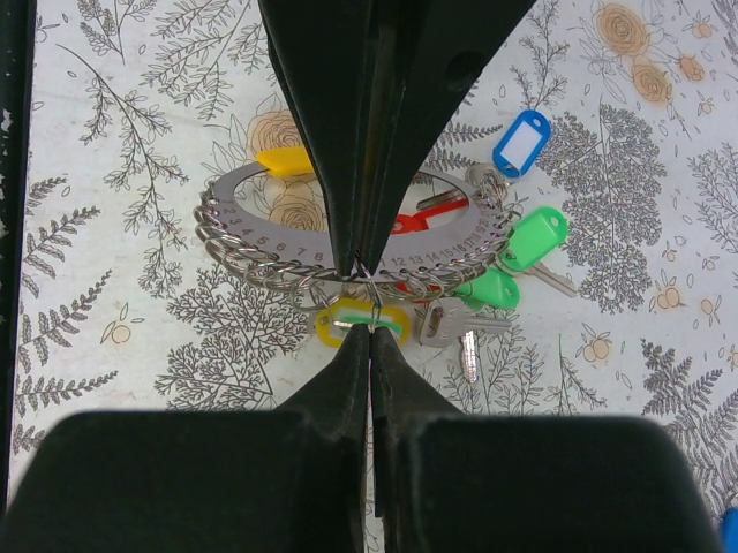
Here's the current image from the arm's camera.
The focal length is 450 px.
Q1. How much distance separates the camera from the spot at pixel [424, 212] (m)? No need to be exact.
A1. I'd say 0.22 meters.

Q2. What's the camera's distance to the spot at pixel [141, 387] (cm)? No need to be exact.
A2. Its depth is about 18 centimeters.

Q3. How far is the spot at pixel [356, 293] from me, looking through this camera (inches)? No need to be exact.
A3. The spot at pixel [356, 293] sits about 6 inches away.

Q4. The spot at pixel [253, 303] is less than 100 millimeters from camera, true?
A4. no

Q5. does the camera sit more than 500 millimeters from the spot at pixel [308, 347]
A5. no

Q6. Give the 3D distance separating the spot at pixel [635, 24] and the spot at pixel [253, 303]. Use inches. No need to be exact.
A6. Roughly 12 inches.

